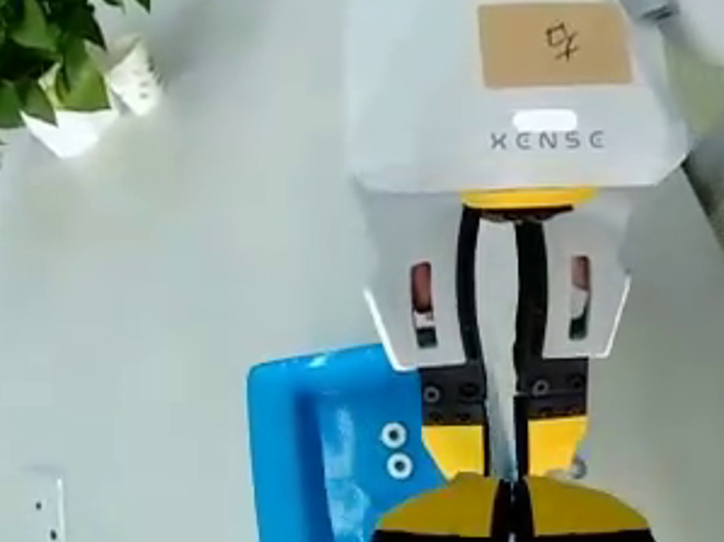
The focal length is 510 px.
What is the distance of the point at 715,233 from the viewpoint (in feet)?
1.07

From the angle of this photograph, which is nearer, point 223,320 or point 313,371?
point 313,371

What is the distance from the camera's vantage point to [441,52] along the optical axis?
0.08 meters

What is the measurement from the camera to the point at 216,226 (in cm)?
44.2

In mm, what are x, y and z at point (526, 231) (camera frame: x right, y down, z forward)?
(49, -12, 147)

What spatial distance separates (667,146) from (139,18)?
2.933 feet

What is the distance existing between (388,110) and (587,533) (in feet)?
0.28

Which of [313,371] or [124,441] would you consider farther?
[124,441]

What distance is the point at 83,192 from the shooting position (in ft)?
1.77

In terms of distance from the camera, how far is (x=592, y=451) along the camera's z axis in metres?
0.27

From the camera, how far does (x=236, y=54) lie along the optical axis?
1.869 ft

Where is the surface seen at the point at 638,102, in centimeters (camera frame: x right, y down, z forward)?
(4.4, -2.8, 7.2)

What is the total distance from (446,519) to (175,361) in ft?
1.13

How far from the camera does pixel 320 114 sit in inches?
18.41

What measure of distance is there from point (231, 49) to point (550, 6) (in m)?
0.59

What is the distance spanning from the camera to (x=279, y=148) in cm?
46.2

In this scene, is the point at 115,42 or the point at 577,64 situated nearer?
the point at 577,64
